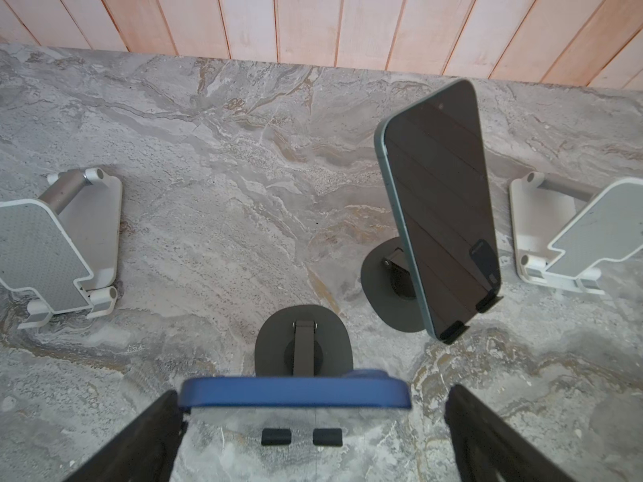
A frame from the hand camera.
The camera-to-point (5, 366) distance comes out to 21 cm.
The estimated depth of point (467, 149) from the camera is 17 cm.
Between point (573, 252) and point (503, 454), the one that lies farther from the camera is point (573, 252).
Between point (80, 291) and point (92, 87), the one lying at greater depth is point (92, 87).
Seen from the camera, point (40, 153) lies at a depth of 29 cm.
